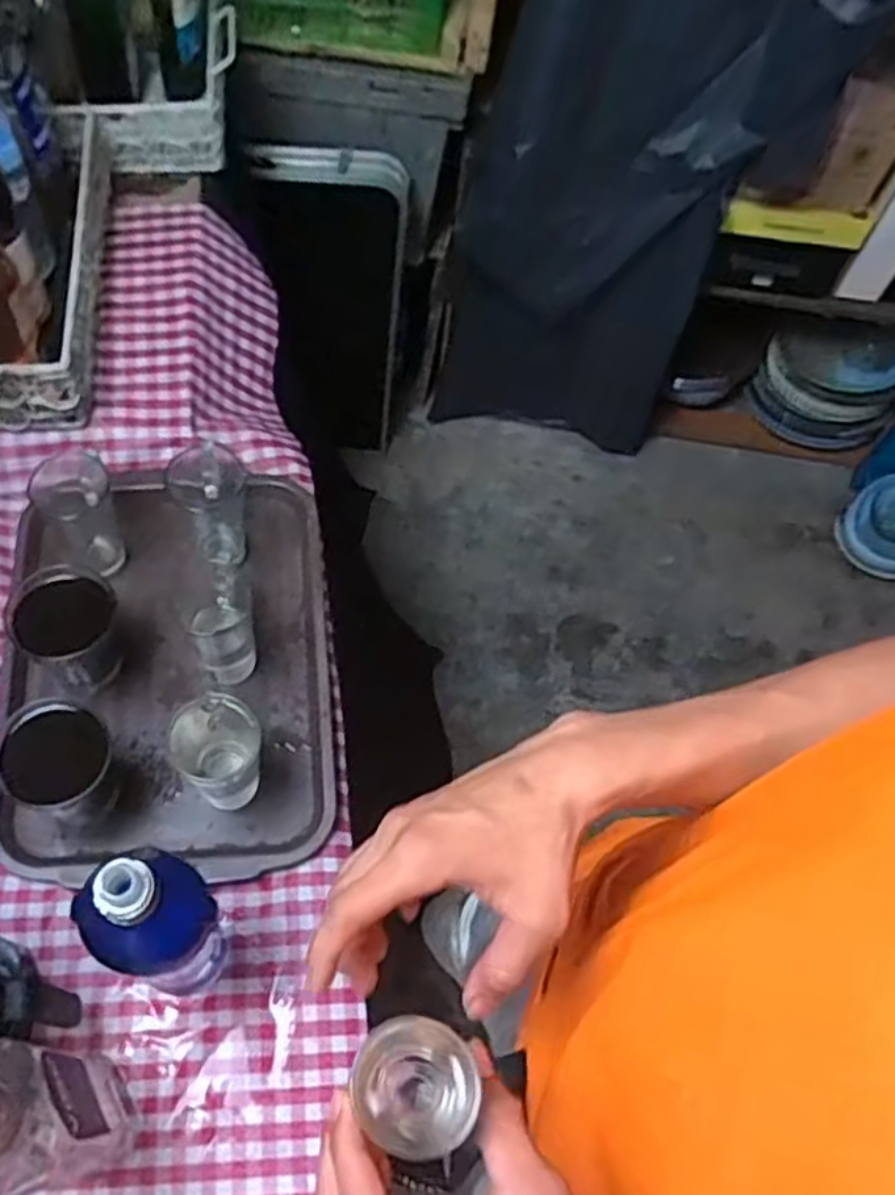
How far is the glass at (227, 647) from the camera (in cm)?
76.4
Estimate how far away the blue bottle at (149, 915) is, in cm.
58.5
